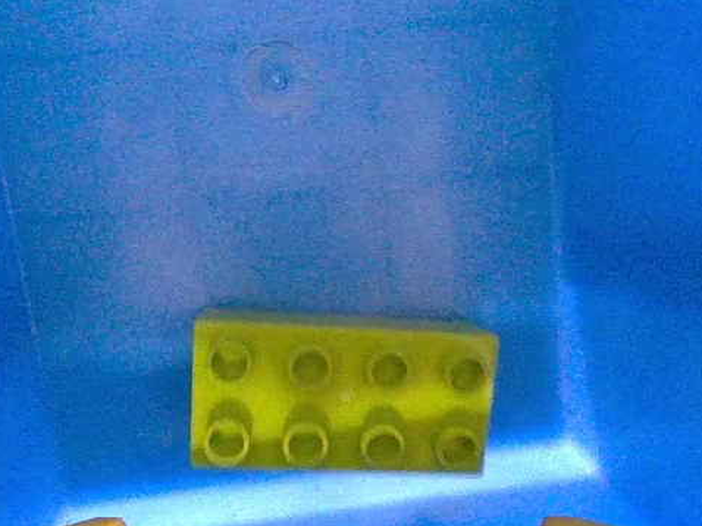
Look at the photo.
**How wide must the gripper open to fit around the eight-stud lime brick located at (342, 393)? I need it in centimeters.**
Close to 3.2 cm.

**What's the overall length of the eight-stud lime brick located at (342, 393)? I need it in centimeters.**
It's about 6.4 cm long.

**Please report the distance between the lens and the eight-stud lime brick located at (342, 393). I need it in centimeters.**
I'd estimate 12.1 cm.

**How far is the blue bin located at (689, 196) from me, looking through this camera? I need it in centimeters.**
The blue bin located at (689, 196) sits about 10.2 cm away.

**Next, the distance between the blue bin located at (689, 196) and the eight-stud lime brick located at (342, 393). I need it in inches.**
I get 2.9 in.

